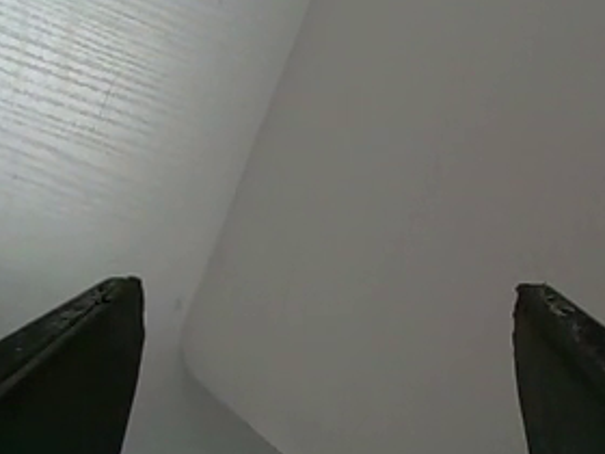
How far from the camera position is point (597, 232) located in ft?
0.596

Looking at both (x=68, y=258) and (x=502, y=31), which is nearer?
(x=502, y=31)

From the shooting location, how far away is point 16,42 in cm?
34.1

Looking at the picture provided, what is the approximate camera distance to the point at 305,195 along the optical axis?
0.319 m

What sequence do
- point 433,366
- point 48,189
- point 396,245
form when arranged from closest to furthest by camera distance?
point 433,366
point 396,245
point 48,189

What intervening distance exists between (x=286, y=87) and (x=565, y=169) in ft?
0.639

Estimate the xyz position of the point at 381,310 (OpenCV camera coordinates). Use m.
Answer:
(0.023, 0.024, 0.249)

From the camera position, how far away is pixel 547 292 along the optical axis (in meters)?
0.134

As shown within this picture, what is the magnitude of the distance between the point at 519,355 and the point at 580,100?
8.2 cm

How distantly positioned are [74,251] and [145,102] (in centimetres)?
6.9

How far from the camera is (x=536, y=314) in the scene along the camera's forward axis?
5.01 inches

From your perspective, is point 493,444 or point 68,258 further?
point 68,258

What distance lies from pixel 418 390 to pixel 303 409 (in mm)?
60

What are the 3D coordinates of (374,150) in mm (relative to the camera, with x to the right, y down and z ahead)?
(24, -26, 282)

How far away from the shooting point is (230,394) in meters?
0.327

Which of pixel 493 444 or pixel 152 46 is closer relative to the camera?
pixel 493 444

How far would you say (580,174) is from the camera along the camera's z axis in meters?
0.191

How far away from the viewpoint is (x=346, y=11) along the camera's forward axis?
13.42 inches

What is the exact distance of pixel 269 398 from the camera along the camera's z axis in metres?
0.296

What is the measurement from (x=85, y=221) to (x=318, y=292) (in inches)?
4.80

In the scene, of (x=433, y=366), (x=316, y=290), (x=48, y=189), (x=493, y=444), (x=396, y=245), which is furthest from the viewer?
(x=48, y=189)

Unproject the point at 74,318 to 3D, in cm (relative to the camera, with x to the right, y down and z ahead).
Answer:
(-3.3, 1.3, 12.6)
